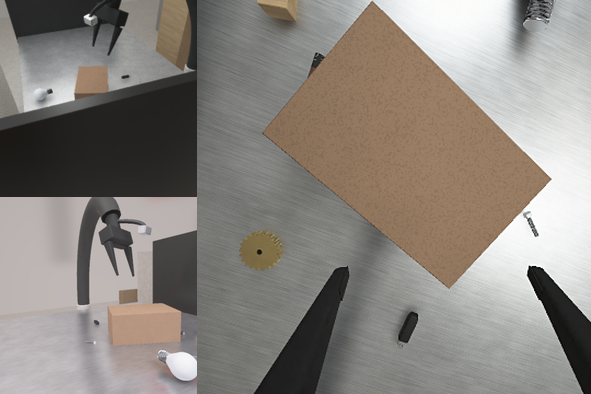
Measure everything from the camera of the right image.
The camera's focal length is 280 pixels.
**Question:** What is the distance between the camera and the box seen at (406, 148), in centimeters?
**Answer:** 24.0 cm

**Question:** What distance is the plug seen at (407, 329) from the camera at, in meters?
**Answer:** 0.359 m

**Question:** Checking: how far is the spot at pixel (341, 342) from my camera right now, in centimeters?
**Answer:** 37.5 cm

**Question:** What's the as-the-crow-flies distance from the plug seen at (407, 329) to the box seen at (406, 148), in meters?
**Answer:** 0.243 m

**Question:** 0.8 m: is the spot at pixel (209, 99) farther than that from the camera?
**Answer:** no

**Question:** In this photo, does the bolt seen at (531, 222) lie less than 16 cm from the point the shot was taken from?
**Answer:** no

